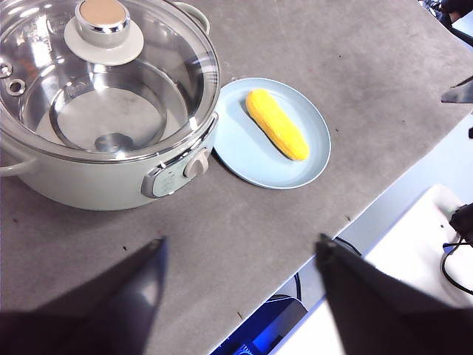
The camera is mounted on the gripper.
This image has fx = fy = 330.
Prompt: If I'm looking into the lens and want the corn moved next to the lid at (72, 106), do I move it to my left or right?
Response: Right.

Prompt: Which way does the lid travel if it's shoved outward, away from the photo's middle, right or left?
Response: Left.

